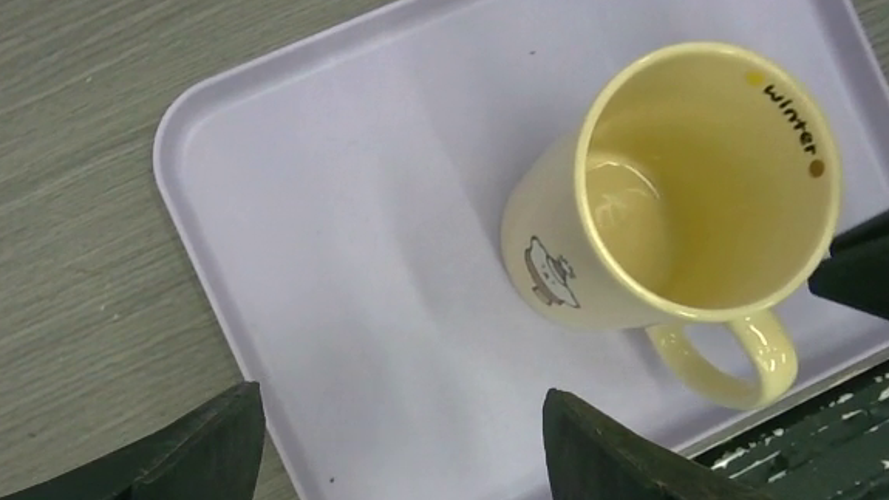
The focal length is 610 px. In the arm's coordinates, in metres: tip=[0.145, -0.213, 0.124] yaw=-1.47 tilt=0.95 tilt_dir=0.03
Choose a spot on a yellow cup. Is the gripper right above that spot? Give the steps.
Yellow cup: at (685, 206)
Spot straight below the gripper: (377, 388)
Error right in the image ≈ 0.120 m
Error up in the image ≈ 0.073 m
Image right, in the arm's axes = (cos(yaw), sin(yaw)) = (cos(-1.47), sin(-1.47)) = (0.101, -0.995)
Image up, in the arm's axes = (-sin(yaw), cos(yaw)) = (0.995, 0.101)
Move = error right × image right + error up × image up = 0.120 × (0.101, -0.995) + 0.073 × (0.995, 0.101) = (0.085, -0.112) m
New position = tip + move = (0.145, -0.213) + (0.085, -0.112) = (0.230, -0.325) m
Distance to move = √(0.085² + (-0.112)²) = 0.141 m
Lined up (within 0.02 m)? 0.141 ≥ 0.02, so no
